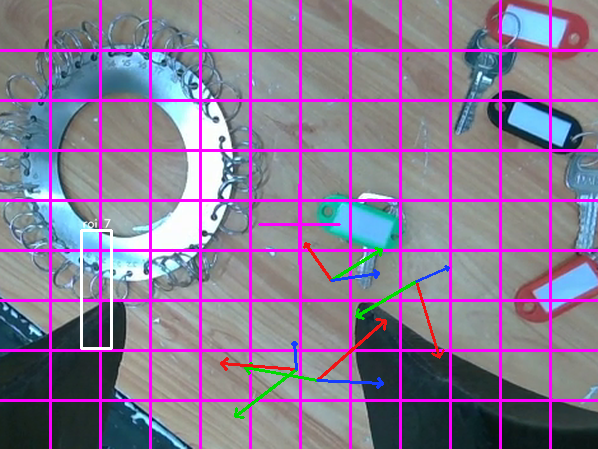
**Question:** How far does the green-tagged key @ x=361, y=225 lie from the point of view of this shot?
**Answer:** 27.6 centimeters.

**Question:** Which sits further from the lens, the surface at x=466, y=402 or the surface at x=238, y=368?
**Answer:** The surface at x=238, y=368.

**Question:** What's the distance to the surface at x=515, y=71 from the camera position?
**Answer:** 26.5 centimeters.

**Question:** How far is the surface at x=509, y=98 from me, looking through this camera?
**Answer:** 26.3 centimeters.

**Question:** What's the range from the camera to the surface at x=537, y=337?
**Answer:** 27.6 centimeters.

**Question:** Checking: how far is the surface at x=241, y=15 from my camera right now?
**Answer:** 27.9 centimeters.

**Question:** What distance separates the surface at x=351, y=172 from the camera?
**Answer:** 28.0 centimeters.

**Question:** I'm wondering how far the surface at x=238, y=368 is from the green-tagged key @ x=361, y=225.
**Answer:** 11.6 centimeters.

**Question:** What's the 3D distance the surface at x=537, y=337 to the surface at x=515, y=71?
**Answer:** 14.1 centimeters.

